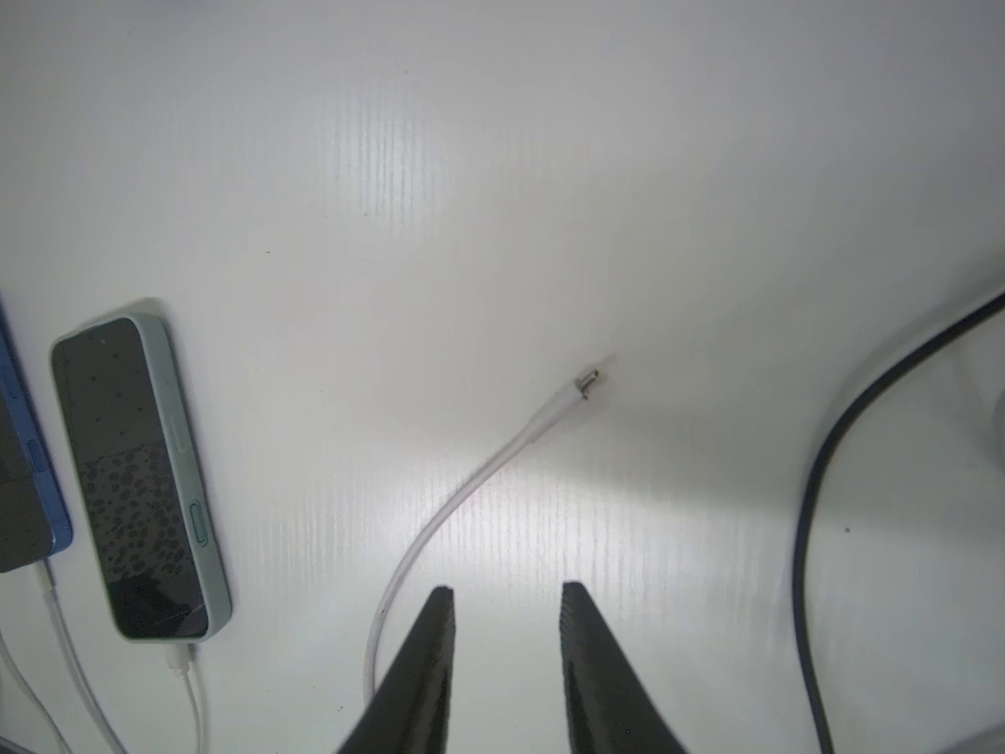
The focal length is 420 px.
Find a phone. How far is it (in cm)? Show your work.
Location: (114, 362)
Edge pixels: (102, 322), (178, 641)
Size in pixels = √((178 − 102)² + (641 − 322)²) = 328 px
Actual size ≈ 14.8 cm
Depth = focal length × actual size ÷ size in pixels = 420 × 14.8 ÷ 328 = 19.0 cm
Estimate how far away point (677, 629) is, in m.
0.144
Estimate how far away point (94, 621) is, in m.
0.236
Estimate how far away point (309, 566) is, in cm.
18.7
